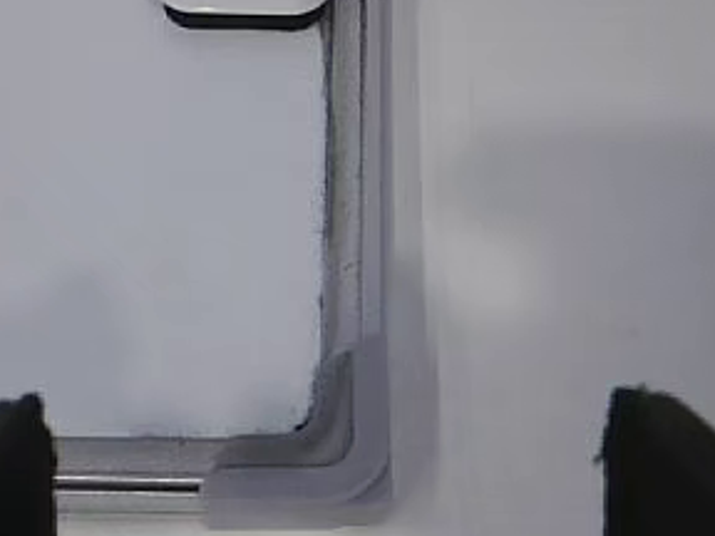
pixel <376, 80> range from camera: 0.385 metres
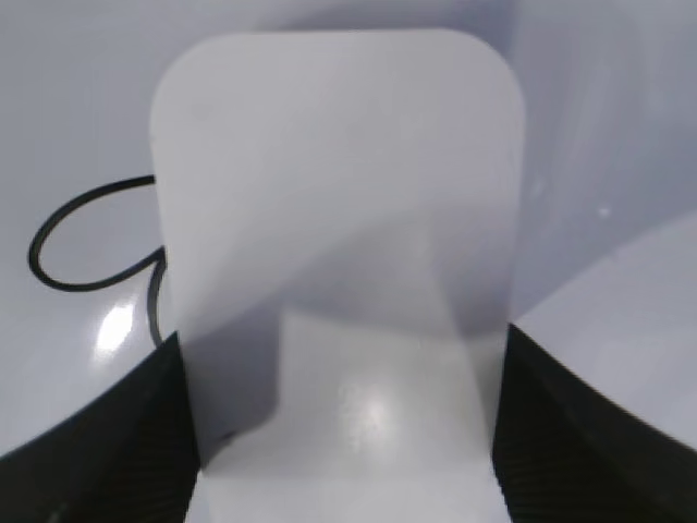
pixel <636, 62> range from camera: 0.119 metres
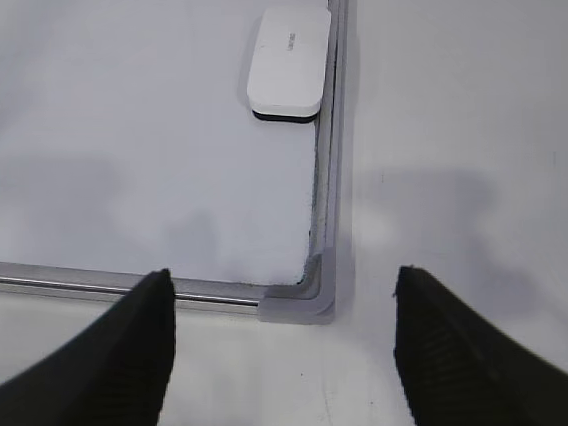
pixel <399, 260> range from camera: 0.335 metres
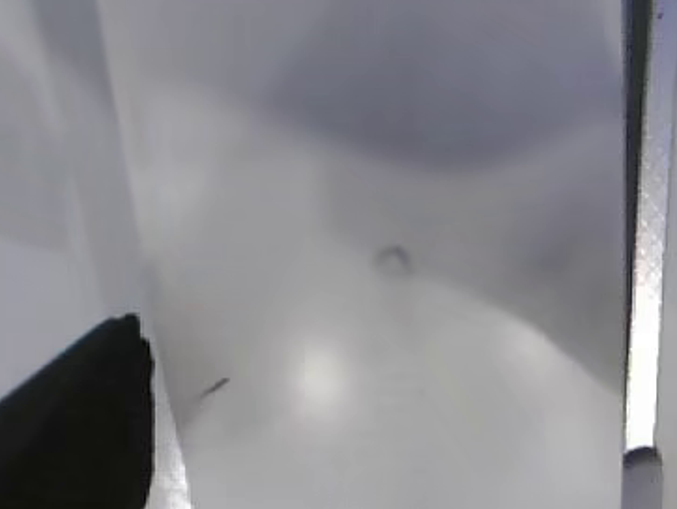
pixel <219, 481> range from camera: 0.130 metres
